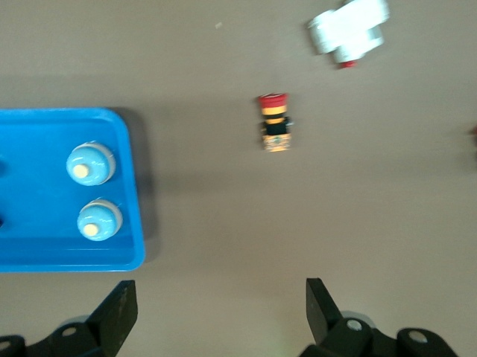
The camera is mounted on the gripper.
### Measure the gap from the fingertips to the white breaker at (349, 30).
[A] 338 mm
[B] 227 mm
A

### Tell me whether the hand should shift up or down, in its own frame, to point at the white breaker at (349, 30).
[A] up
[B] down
A

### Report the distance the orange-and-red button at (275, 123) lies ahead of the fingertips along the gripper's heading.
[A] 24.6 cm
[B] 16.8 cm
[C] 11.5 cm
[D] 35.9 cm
A

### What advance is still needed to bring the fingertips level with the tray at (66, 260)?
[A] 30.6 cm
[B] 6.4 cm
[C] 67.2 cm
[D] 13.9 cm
A

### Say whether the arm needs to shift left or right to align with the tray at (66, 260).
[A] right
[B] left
B

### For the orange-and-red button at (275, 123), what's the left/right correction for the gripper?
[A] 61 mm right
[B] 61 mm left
A

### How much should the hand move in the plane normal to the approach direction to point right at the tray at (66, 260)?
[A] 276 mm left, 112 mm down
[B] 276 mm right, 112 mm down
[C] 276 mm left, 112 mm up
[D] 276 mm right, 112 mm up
A

